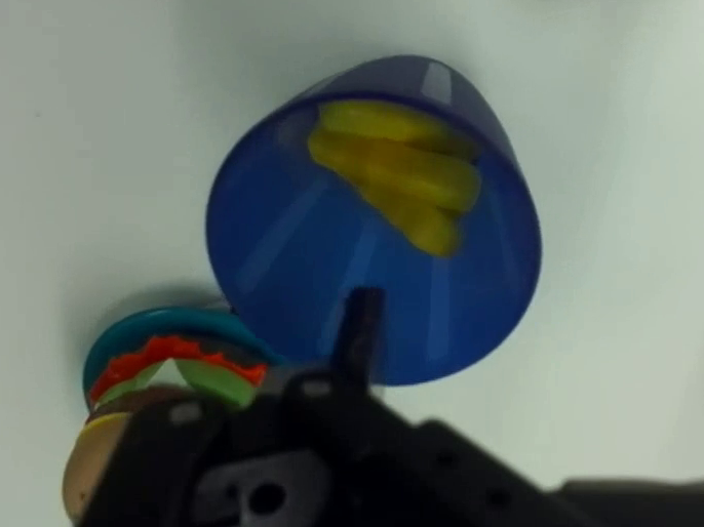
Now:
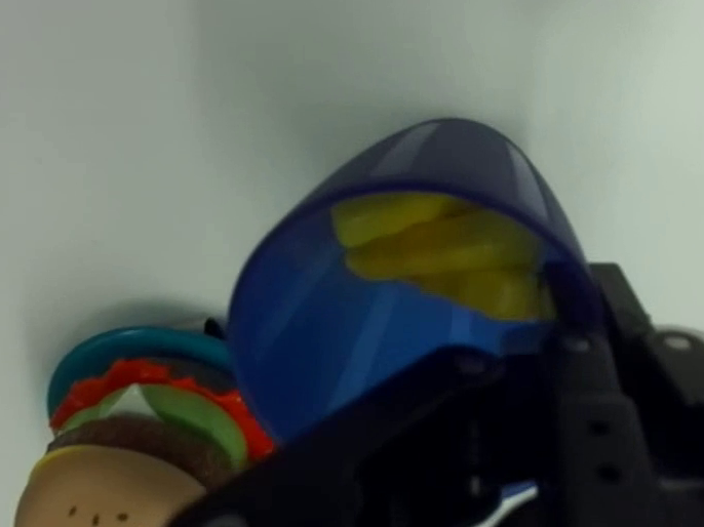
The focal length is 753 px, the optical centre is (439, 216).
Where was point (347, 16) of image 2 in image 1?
[368, 28]
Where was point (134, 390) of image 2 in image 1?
[170, 363]
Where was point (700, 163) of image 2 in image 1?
[681, 160]
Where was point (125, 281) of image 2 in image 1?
[157, 265]
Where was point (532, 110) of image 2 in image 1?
[532, 112]
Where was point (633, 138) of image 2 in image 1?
[622, 138]
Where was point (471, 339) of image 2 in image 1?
moved
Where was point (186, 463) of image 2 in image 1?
hidden
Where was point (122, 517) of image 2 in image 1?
hidden
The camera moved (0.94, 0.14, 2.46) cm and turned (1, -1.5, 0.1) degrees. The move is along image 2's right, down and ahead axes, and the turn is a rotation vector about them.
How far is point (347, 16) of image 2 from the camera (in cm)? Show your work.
Match in image 1: (368, 28)
Lens distortion: small
With the camera's turn undone = (368, 28) rotated by (-1, 1.5, -0.1) degrees = (388, 42)
Shift in x = 388 − 347 = 41 px
Pixels from centre = 388 − 439 = -51 px
Depth = (focal length × move right − pixels from centre × move ahead) / shift = (753 × 0.94 − (-51) × 2.46) / 41 = (707.82 − (-125.46)) / 41 = 833.28 / 41 = 20.3 cm
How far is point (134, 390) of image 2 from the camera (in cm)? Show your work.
Match in image 1: (170, 363)
Lens distortion: small
With the camera's turn undone = (170, 363) rotated by (-1, 1.5, -0.1) degrees = (191, 376)
Shift in x = 191 − 134 = 57 px
Pixels from centre = 191 − 439 = -248 px
Depth = (focal length × move right − pixels from centre × move ahead) / shift = (753 × 0.94 − (-248) × 2.46) / 57 = (707.82 − (-610.08)) / 57 = 1317.9 / 57 = 23.1 cm
